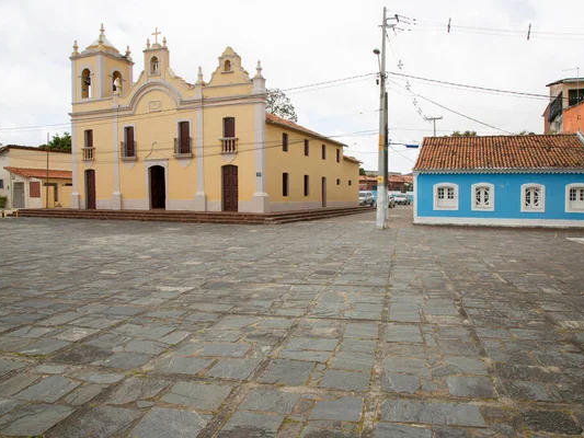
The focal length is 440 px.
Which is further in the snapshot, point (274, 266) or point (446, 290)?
point (274, 266)

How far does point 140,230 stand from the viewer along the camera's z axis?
16577 mm

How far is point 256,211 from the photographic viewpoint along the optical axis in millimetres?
21607

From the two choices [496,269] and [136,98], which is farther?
[136,98]

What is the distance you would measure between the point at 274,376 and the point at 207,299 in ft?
8.39

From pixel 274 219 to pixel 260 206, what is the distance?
194 cm

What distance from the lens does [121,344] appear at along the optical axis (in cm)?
406

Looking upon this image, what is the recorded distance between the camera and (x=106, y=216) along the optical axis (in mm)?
23405

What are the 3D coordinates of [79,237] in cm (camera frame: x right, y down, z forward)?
(-671, 57, 1389)

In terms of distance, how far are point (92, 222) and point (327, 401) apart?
20.4 m

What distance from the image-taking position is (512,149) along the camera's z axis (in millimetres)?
20256

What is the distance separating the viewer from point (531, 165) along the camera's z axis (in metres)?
18.7

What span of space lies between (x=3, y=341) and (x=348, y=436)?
3.43 m

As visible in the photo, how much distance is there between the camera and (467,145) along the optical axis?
69.9ft

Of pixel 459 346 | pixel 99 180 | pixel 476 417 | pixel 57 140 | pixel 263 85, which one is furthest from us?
pixel 57 140

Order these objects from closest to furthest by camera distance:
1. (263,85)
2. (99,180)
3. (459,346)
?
(459,346) → (263,85) → (99,180)

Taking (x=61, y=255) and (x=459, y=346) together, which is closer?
(x=459, y=346)

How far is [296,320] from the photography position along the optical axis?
484 cm

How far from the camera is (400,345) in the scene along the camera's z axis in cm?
407

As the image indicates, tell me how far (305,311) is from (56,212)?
2352 cm

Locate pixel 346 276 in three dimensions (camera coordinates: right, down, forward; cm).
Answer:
(90, 95, 731)

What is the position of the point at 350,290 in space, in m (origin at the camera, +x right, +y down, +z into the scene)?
(0.82, 1.01, 6.24)

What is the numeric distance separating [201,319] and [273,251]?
5.74 meters
